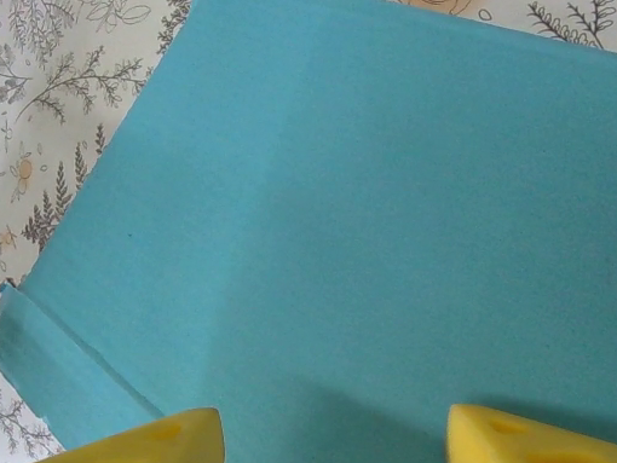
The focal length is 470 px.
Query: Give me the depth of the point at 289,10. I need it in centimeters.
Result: 14.6 cm.
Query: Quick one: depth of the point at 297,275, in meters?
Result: 0.119 m.
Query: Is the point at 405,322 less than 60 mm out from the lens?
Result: No.
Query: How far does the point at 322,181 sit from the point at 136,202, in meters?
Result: 0.064 m.
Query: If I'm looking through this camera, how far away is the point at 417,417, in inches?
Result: 3.8 in.
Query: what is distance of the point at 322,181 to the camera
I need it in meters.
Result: 0.123 m.
